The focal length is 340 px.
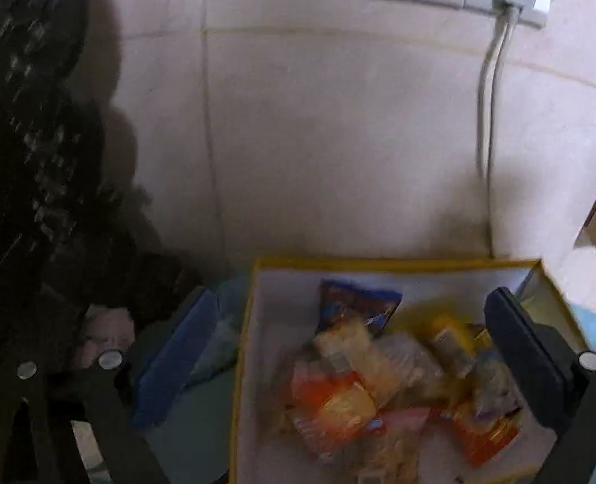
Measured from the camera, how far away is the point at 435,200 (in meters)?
0.339

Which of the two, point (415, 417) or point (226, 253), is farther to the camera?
point (226, 253)

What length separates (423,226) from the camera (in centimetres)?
36.3

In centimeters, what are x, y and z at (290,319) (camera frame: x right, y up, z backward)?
(-1.0, -9.0, -39.2)

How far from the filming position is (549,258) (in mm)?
388

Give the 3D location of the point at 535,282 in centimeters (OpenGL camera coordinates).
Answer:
(27.3, -5.7, -32.9)

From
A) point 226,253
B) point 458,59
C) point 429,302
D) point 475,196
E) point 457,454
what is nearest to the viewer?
point 458,59

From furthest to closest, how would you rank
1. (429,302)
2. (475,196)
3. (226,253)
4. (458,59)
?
(226,253), (429,302), (475,196), (458,59)

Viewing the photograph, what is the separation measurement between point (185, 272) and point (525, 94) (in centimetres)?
38.7

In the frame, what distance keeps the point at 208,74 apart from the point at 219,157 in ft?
0.274

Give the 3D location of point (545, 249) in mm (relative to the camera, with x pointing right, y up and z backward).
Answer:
(332, -21, -377)

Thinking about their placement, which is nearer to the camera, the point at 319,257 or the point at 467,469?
the point at 467,469

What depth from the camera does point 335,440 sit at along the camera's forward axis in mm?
264

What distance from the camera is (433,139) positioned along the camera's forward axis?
293mm

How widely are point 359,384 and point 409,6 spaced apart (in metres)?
0.322

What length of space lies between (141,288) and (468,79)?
0.384 meters

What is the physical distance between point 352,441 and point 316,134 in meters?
0.284

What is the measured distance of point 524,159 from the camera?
0.294 meters

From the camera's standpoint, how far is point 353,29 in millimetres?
234

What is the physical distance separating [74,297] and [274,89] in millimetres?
329

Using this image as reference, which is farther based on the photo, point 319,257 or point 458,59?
point 319,257

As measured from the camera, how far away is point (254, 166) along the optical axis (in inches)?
12.96

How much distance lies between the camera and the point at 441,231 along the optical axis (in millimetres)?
366
